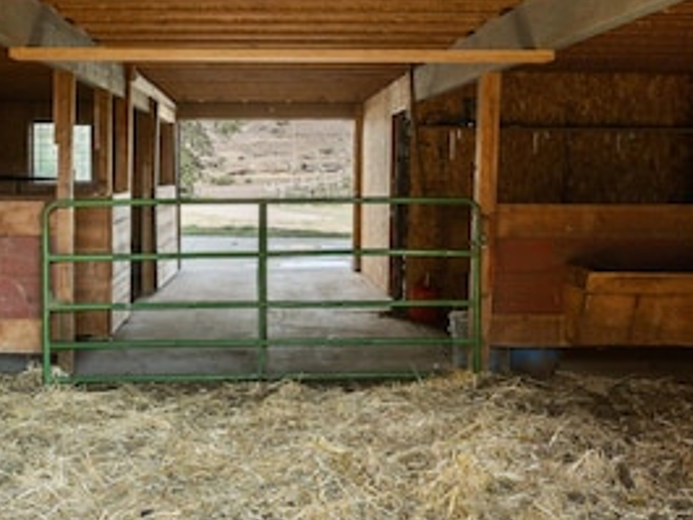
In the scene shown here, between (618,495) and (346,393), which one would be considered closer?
(618,495)

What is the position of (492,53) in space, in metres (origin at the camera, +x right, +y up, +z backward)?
(0.88, 1.29, -4.91)

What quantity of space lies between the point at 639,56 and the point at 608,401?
3.34 meters

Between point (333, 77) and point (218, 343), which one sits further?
point (333, 77)

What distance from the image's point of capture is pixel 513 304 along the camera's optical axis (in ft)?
18.4

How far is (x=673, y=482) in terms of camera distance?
3.68m

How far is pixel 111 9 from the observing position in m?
4.51

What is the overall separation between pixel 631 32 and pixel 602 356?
243 centimetres

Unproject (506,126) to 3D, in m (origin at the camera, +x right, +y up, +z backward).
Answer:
(1.53, 1.33, -7.83)

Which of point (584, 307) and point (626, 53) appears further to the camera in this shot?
point (626, 53)

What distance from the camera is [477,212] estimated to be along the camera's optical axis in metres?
5.40

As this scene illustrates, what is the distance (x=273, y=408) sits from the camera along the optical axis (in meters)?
4.41

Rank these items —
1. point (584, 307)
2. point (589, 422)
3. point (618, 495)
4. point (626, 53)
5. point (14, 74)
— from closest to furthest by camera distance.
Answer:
point (618, 495)
point (589, 422)
point (584, 307)
point (626, 53)
point (14, 74)

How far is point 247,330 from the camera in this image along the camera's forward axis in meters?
6.88

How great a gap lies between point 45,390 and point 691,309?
4122 mm

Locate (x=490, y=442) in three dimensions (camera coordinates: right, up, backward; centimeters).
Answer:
(68, -90, -394)

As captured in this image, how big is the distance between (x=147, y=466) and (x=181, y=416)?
721mm

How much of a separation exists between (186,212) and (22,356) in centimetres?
1351

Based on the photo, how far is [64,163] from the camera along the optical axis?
16.3 ft

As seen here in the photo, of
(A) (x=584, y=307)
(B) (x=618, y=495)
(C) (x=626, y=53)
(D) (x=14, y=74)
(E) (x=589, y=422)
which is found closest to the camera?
(B) (x=618, y=495)

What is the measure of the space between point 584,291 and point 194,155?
21.1 meters

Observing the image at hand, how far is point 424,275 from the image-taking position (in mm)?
7529

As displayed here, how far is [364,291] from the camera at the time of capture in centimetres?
890
